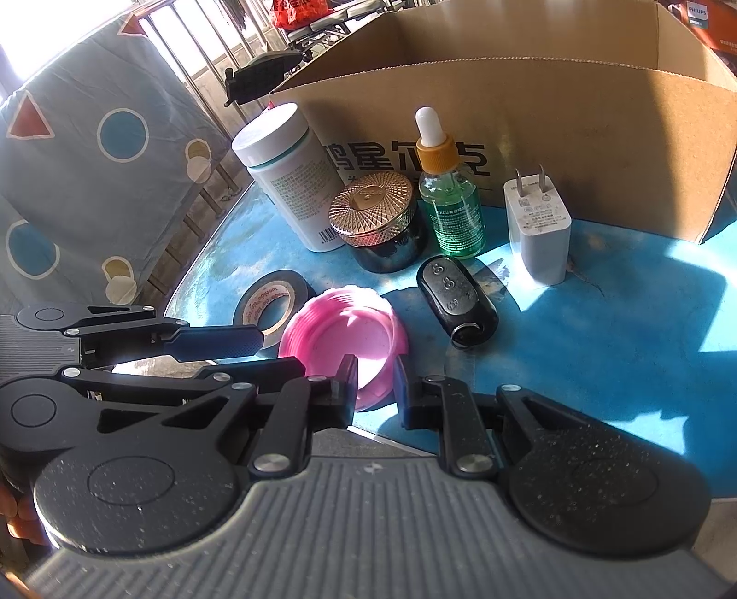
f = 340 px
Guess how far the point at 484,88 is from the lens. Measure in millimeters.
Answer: The camera is 155 mm from the point at 484,88.
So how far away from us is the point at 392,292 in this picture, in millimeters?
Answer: Somewhere near 223 mm.
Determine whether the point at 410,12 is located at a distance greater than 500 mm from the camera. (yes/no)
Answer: no
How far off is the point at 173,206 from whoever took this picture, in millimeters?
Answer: It's roughly 1212 mm from the lens.
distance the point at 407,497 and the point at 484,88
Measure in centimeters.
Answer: Somewhere around 18.2 cm.
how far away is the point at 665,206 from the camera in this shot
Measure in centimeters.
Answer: I'd estimate 14.7 cm.
